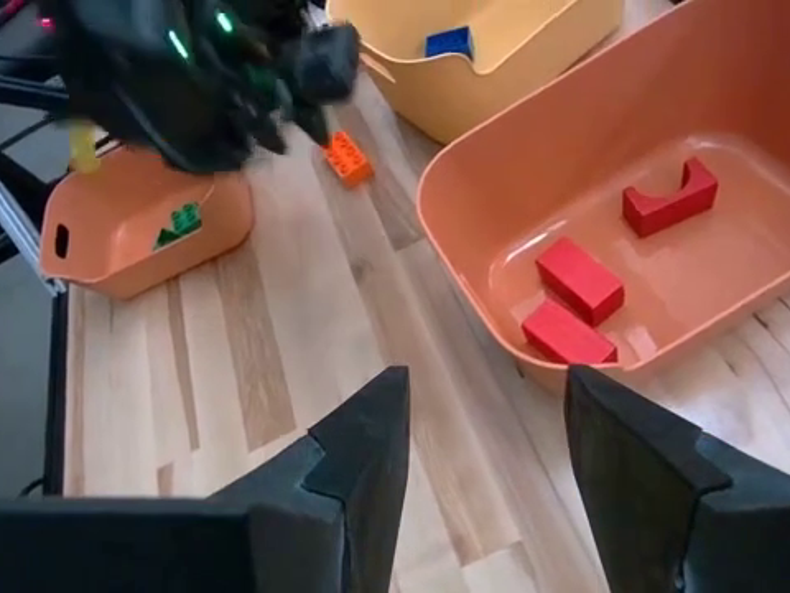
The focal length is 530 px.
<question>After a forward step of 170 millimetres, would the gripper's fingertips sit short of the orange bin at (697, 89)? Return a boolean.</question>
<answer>true</answer>
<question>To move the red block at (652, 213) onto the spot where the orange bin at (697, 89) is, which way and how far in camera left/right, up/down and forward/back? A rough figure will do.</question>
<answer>right 39 millimetres, up 96 millimetres, forward 10 millimetres</answer>
